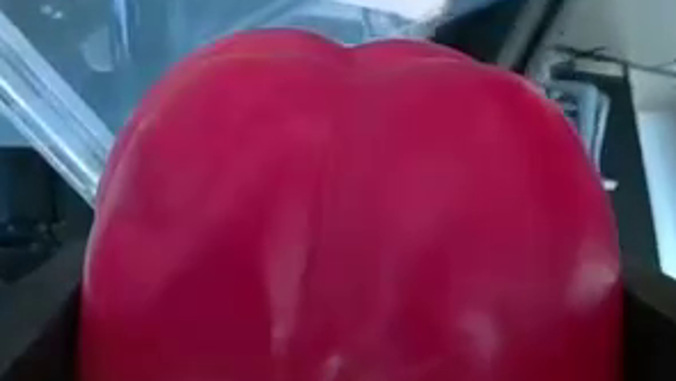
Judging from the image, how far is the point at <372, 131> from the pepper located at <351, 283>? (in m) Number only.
0.016
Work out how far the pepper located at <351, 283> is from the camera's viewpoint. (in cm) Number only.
7.5
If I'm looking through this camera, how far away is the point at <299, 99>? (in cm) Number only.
7.7
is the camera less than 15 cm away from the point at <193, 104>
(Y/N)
Y.
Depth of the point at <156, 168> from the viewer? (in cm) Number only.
7.6
